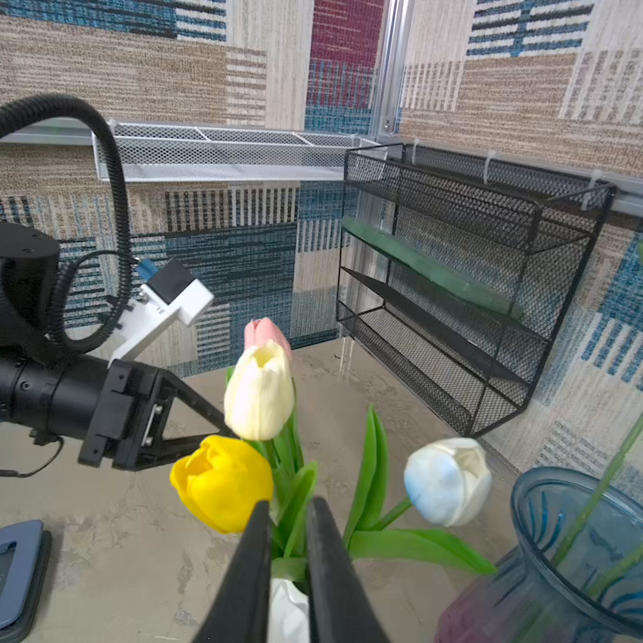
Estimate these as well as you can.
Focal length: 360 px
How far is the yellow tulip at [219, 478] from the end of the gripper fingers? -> 2.1 inches away.
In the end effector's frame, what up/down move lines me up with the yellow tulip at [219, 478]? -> Go 1.0 inches down.
